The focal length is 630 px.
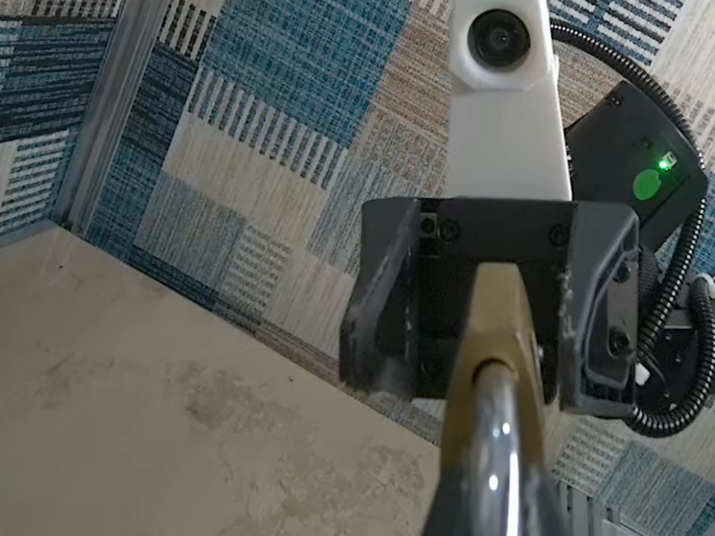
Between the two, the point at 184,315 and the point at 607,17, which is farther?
the point at 184,315

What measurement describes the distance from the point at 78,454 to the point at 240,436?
0.465 ft

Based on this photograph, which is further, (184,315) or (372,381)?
(184,315)

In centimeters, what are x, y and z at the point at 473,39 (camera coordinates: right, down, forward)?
(4.1, -7.7, 21.3)

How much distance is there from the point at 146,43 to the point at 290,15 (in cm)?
19.3

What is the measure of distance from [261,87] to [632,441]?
0.637m

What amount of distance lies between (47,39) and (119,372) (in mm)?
341

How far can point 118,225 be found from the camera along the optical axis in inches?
37.13

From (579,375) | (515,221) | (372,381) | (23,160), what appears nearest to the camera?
(579,375)

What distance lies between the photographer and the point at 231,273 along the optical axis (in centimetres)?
91.5

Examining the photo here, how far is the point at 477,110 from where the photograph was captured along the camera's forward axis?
0.222 meters

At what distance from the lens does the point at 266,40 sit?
786 mm

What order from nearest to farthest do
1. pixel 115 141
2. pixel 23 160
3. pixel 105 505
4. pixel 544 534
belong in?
pixel 544 534
pixel 105 505
pixel 23 160
pixel 115 141

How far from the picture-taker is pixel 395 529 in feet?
2.298

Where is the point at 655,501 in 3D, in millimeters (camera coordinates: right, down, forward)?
(396, 287, 827)

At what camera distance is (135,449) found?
67.1cm

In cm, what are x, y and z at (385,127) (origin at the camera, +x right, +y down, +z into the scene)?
(3.6, -16.5, 77.2)

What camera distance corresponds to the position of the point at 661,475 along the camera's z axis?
811mm

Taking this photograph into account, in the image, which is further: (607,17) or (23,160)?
(23,160)

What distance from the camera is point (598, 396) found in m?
0.183

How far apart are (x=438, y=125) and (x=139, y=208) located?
0.422 meters

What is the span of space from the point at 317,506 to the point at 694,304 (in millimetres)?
463

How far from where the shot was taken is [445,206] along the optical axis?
22.9cm
